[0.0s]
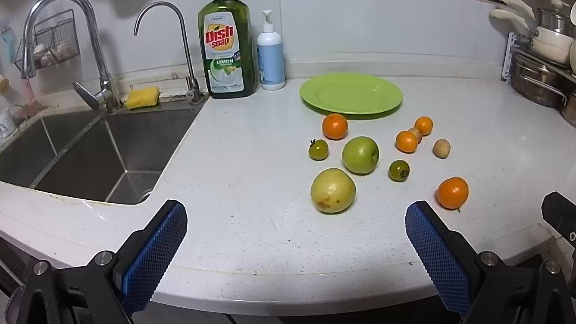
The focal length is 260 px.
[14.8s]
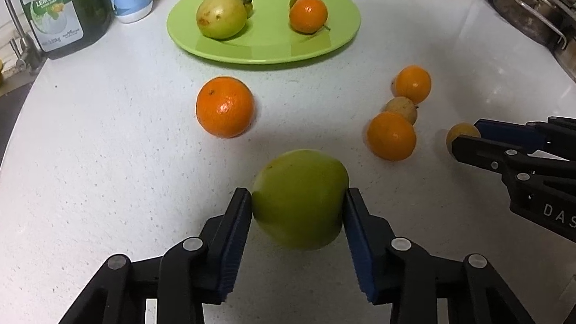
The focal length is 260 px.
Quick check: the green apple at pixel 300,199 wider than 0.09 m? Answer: No
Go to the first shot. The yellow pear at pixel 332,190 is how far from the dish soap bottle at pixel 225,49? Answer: 0.395 m
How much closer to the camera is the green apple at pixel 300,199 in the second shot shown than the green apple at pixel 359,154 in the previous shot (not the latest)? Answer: 0.226 m
